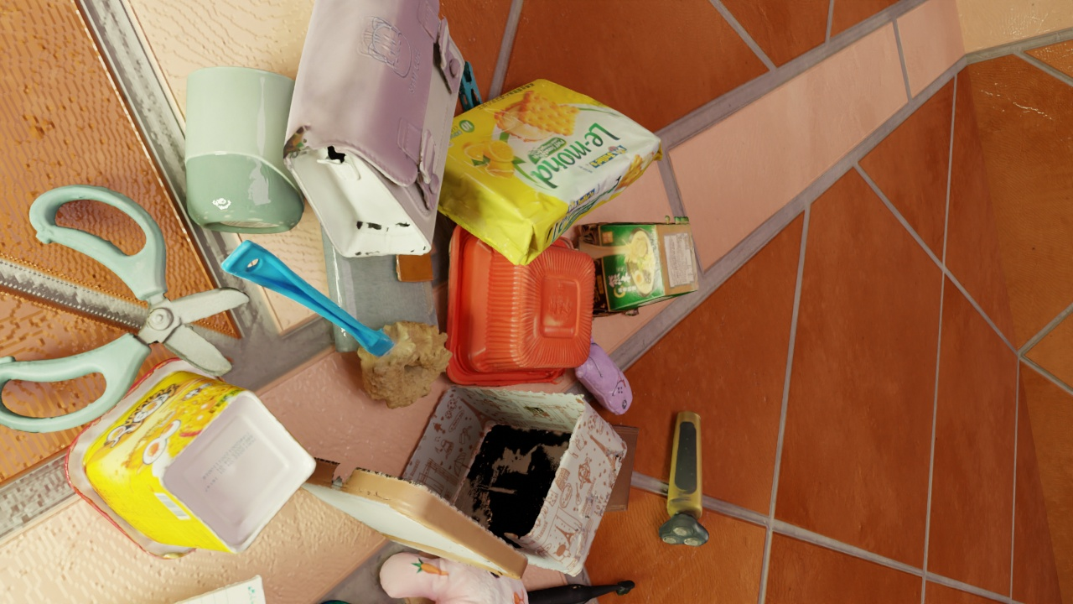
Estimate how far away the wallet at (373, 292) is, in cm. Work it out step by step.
Endpoints: (322, 234), (438, 325)
Physical size ≈ 12.9 cm
Size in the image = √((438 − 322)² + (325 − 234)²) = 147 px
Focal length ≈ 770 px
Depth = focal length × physical size ÷ size in the image = 770 × 12.9 ÷ 147 = 67.6 cm
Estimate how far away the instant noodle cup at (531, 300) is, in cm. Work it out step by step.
Endpoints: (459, 225), (459, 384)
Physical size ≈ 16.0 cm
Size in the image = 384 − 225 = 159 px
Depth = focal length × physical size ÷ size in the image = 770 × 16.0 ÷ 159 = 77.5 cm
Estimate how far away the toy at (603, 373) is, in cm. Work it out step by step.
Endpoints: (586, 359), (630, 406)
Physical size ≈ 7.4 cm
Size in the image = √((630 − 586)² + (406 − 359)²) = 64 px
Depth = focal length × physical size ÷ size in the image = 770 × 7.4 ÷ 64 = 89.0 cm
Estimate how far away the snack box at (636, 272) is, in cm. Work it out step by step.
Endpoints: (575, 243), (694, 243)
Physical size ≈ 13.5 cm
Size in the image = 694 − 575 = 119 px
Depth = focal length × physical size ÷ size in the image = 770 × 13.5 ÷ 119 = 87.4 cm
